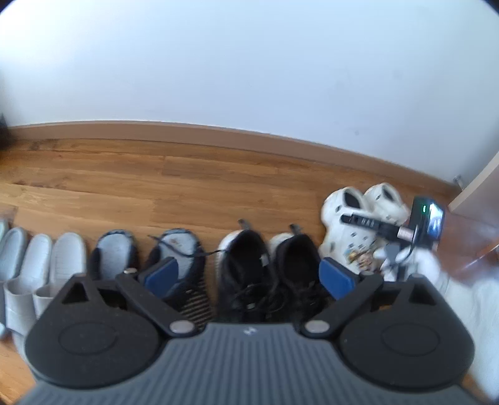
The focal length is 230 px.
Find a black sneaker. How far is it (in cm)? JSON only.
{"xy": [246, 277], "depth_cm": 32.6}
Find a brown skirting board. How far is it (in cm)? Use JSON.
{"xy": [77, 130], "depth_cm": 48.4}
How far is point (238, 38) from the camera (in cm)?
35.4
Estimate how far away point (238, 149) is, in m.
0.585
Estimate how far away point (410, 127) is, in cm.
50.1
